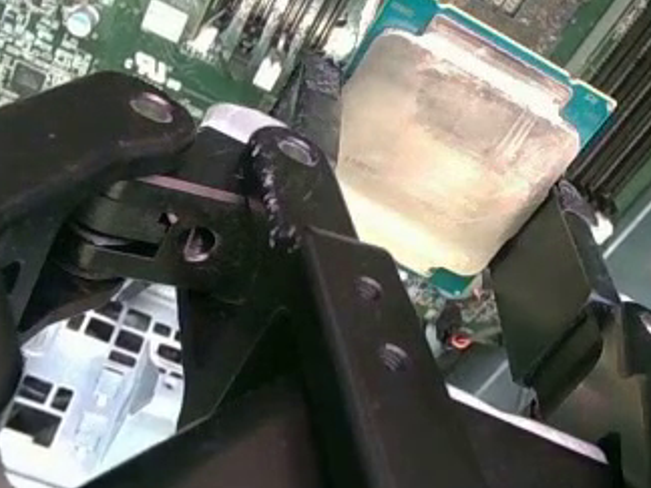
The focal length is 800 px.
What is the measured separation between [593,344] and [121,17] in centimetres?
20.9

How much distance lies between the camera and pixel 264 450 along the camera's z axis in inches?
2.80

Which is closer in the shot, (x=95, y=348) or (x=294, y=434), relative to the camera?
(x=294, y=434)

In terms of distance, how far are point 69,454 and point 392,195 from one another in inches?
8.02

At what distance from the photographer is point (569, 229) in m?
0.138

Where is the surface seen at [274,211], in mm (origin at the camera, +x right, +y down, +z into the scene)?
(-6, -4, 99)

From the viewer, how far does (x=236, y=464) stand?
0.069 m

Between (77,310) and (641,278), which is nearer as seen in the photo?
(77,310)

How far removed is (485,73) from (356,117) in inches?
0.92

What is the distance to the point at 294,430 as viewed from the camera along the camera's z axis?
0.245 feet

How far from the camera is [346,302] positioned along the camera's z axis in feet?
0.271

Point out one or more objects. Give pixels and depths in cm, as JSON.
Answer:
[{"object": "cpu", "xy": [465, 143], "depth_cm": 13.9}]

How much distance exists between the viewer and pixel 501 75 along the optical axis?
0.441 feet

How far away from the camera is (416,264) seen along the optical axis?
0.512ft

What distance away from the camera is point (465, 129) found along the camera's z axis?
0.138m

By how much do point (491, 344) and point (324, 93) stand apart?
24.2 centimetres

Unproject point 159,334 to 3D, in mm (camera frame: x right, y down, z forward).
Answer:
(-72, 39, 359)

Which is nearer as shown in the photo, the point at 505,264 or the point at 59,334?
the point at 505,264
